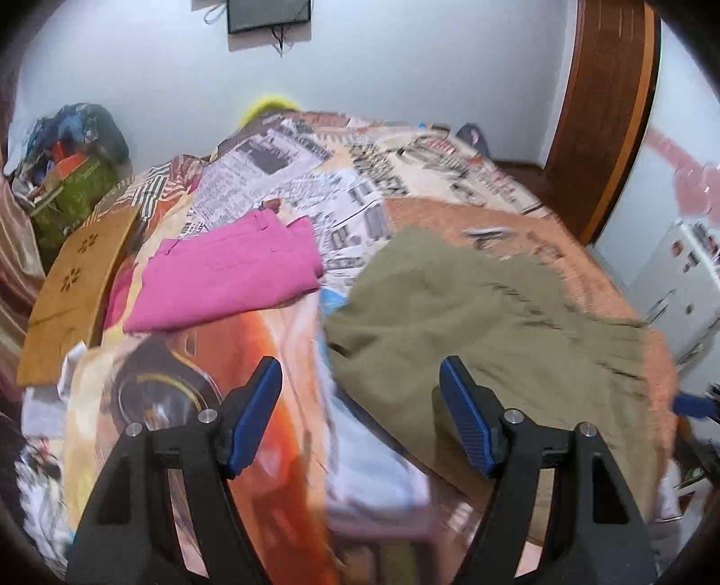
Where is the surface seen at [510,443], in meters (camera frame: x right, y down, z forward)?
(0.043, 0.044, 0.063)

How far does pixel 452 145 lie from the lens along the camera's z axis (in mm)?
577

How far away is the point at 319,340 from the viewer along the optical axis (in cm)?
23.0

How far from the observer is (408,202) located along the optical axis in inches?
14.34

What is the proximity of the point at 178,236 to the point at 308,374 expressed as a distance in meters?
0.42

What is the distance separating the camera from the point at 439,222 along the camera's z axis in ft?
1.16

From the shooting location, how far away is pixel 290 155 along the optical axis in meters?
0.55

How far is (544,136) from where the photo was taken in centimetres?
169.6

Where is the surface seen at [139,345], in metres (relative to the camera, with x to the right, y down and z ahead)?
(-0.240, 0.059, 0.225)

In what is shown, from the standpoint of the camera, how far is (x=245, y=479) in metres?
0.16

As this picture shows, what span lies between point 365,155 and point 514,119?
5.914 feet

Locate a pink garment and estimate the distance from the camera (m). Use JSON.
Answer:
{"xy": [225, 278], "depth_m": 0.303}

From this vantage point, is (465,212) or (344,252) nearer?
(344,252)

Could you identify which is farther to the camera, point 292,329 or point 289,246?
point 289,246

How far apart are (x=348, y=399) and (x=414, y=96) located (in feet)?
5.63

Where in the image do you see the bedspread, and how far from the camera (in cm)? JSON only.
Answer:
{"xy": [299, 353], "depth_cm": 23.0}

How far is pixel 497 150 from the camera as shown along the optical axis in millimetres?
1745

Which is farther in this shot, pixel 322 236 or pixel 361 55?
pixel 361 55

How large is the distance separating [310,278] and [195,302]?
138 millimetres

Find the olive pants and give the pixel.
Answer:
(473,315)
